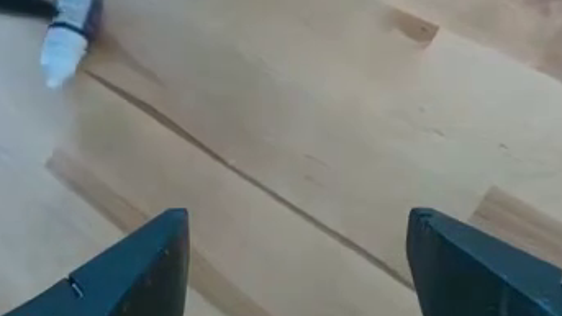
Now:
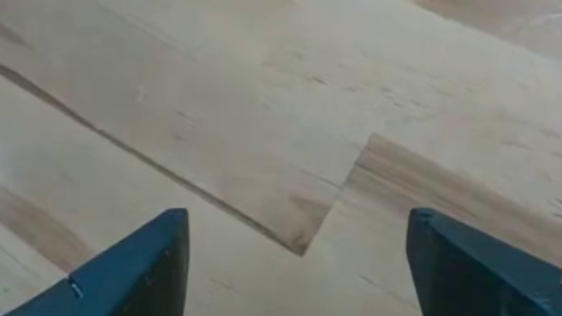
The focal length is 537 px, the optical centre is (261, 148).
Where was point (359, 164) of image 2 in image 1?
[478, 213]
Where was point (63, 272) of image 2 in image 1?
[197, 294]
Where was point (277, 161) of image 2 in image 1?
[400, 206]
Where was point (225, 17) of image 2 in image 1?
[350, 69]
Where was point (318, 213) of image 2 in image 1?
hidden
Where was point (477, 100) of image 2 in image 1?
out of view
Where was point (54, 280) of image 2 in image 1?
[189, 301]
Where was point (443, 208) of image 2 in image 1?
[559, 261]
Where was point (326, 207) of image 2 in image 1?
hidden
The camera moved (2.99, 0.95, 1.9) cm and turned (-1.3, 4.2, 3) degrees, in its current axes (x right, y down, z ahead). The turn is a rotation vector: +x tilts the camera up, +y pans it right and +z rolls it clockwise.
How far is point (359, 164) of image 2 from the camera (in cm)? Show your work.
In image 1: (478, 213)
Lens distortion: small
Without the rotation = (478, 213) rotated by (1.3, -4.2, -3) degrees = (436, 189)
Parallax in x = 436 - 359 = 77 px
Pixels from centre = 436 - 261 = 175 px
Depth = (focal length · move right - pixels from centre · move ahead) / parallax = (537 · 2.99 - 175 · 1.9) / 77 = (1605.63 - 332.5) / 77 = 1273.13 / 77 = 16.5 cm
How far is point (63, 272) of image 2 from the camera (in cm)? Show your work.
In image 1: (197, 294)
Lens distortion: small
Without the rotation = (197, 294) rotated by (1.3, -4.2, -3) degrees = (165, 287)
Parallax in x = 165 - 63 = 102 px
Pixels from centre = 165 - 261 = -96 px
Depth = (focal length · move right - pixels from centre · move ahead) / parallax = (537 · 2.99 - (-96) · 1.9) / 102 = (1605.63 - (-182.4)) / 102 = 1788.03 / 102 = 17.5 cm
